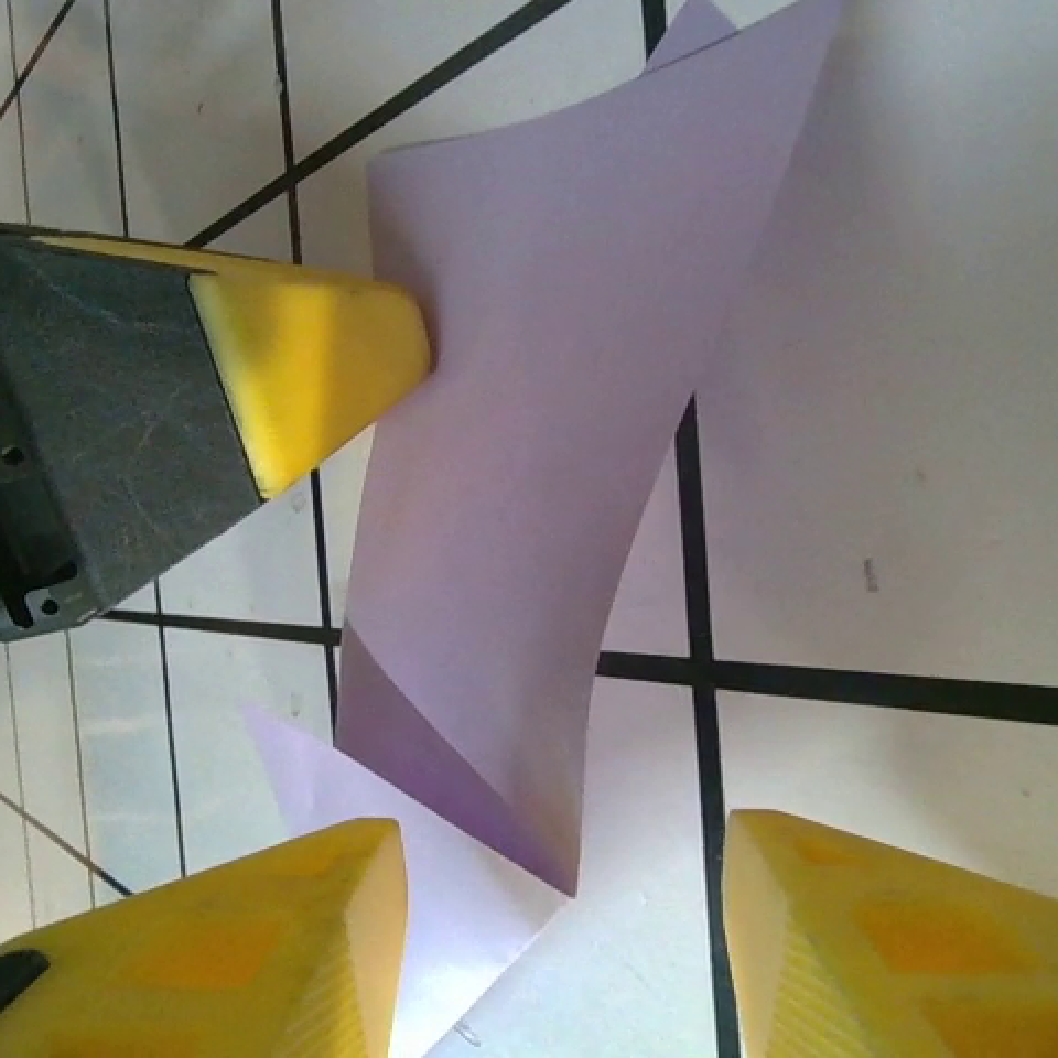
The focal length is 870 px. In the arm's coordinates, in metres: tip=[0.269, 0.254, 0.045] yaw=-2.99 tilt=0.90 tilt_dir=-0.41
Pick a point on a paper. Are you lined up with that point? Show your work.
Paper: at (574, 243)
Where the gripper would land, going straight down: (742, 787)
Error right in the image: about -0.027 m
Error up in the image: about 0.078 m
Image right, in the arm's axes = (cos(yaw), sin(yaw)) = (cos(-2.99), sin(-2.99)) = (-0.989, -0.151)
Image up, in the arm's axes = (-sin(yaw), cos(yaw)) = (0.151, -0.989)
Move = error right * image right + error up * image up = -0.027 * (-0.989, -0.151) + 0.078 * (0.151, -0.989) = (0.038, -0.073) m
New position = tip + move = (0.269, 0.254) + (0.038, -0.073) = (0.307, 0.181) m
Length of the move = sqrt(0.038^2 + (-0.073)^2) = 0.082 m
Lined up (within 0.02 m)? 0.082 >= 0.02, so no
